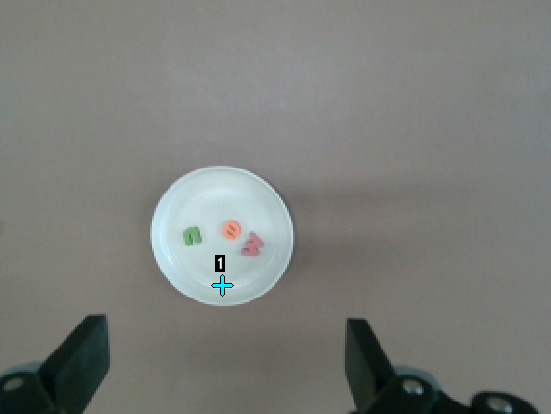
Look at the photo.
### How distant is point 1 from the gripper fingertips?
The fingertips are 0.433 m from point 1.

